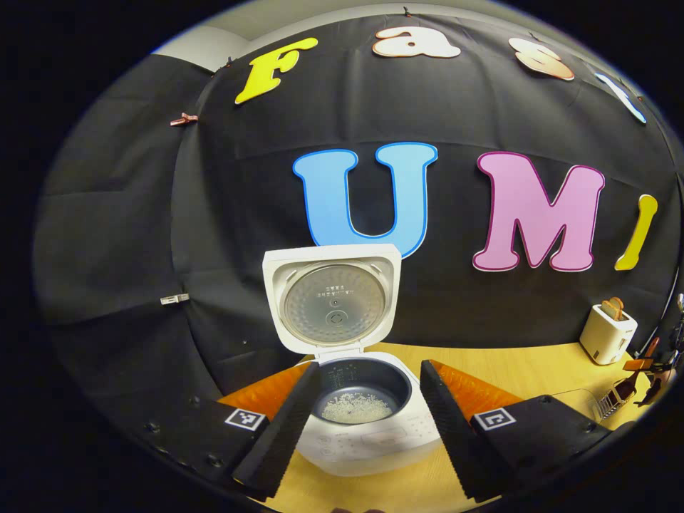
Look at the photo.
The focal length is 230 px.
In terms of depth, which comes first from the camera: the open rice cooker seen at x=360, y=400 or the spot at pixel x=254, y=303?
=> The open rice cooker seen at x=360, y=400 is the nearer one.
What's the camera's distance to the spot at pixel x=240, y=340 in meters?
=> Close to 0.74 m.
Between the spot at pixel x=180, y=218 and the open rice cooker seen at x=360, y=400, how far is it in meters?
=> roughly 0.78 m
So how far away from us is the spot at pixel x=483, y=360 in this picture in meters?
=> Roughly 0.53 m.
